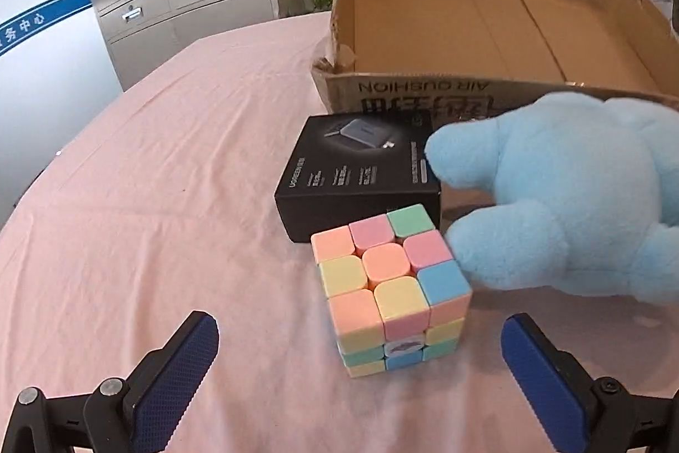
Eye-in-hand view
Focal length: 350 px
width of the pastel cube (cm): 1.7
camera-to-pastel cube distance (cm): 12.0
